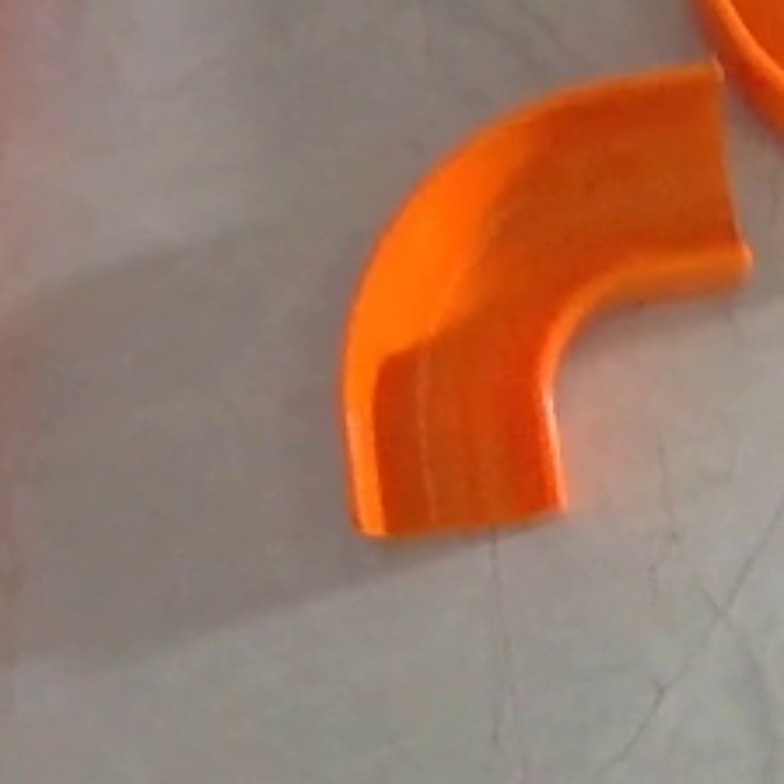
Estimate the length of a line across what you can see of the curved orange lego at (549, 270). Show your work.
Physical span ≈ 8.5 cm
Edge pixels: (358, 513), (709, 68)
Span in pixels = sqrt((709 - 358)^2 + (513 - 68)^2) = 567 px
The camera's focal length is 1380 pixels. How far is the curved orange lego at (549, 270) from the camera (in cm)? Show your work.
Depth = focal length * physical span / span in pixels = 1380 * 8.5 / 567 = 20.7 cm
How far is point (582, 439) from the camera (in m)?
0.22
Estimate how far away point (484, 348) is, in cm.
21.1
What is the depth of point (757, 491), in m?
0.21
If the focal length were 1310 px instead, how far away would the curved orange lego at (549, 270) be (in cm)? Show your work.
Depth = focal length * physical span / span in pixels = 1310 * 8.5 / 567 = 19.6 cm
